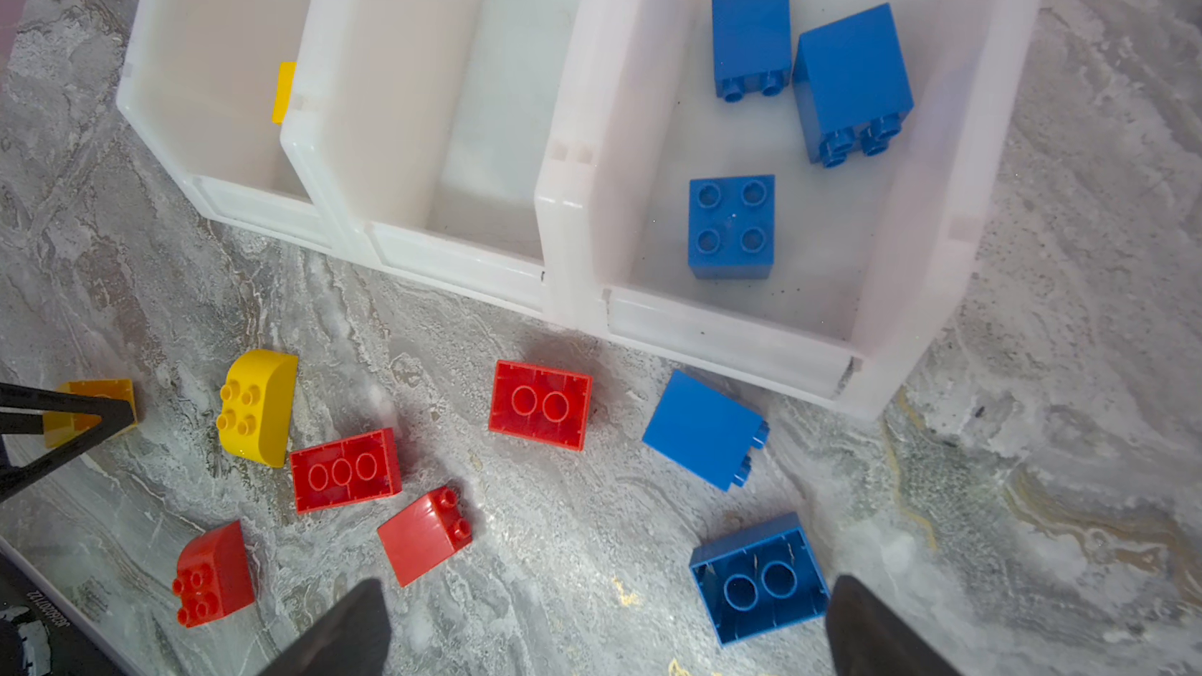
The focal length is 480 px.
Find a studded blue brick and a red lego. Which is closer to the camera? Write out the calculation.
Studded blue brick: pixel (754, 4), depth ≈ 20.4 cm
Red lego: pixel (539, 410), depth ≈ 22.7 cm
Compare the depths: 20.4 < 22.7
Closer: studded blue brick
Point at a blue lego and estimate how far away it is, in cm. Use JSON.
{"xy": [854, 100], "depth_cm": 17.9}
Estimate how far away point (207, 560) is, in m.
0.284
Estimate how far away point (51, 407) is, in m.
0.284
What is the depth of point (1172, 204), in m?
0.178
